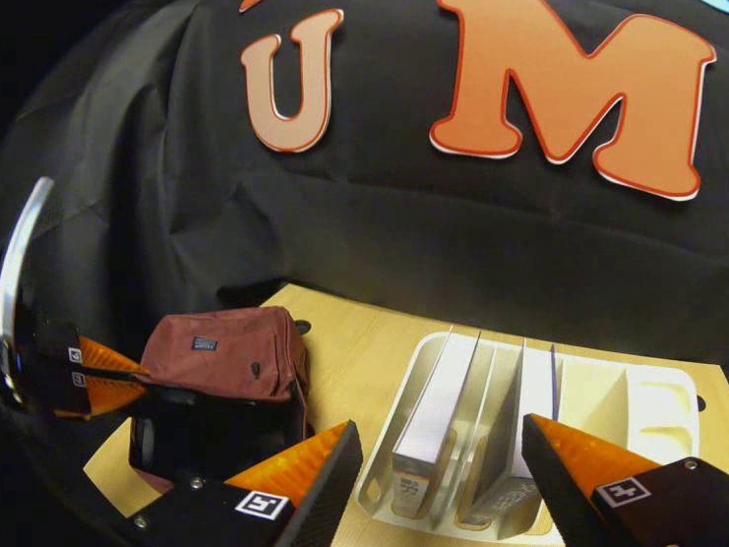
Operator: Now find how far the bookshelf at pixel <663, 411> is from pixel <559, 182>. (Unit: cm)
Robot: 33.6
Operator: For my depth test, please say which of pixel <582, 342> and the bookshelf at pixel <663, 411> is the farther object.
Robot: pixel <582, 342>
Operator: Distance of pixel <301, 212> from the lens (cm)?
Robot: 62.4
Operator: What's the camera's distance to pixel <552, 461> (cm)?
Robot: 8.3
